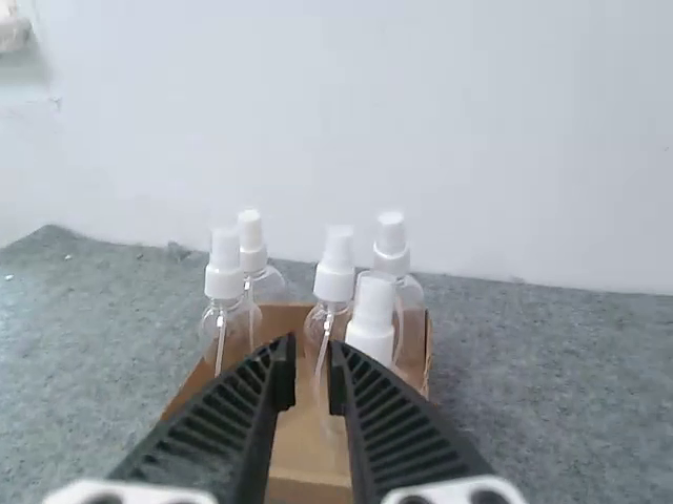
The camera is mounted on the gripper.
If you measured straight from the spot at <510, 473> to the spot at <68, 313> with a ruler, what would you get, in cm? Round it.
45
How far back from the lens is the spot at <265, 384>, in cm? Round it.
11
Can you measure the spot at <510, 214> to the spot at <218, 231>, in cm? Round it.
29
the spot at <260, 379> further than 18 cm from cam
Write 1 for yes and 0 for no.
0
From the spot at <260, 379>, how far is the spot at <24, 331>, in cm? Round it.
48
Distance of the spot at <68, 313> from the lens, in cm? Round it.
50
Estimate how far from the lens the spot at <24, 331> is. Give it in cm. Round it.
48
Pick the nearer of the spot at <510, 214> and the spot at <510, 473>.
spot at <510, 473>
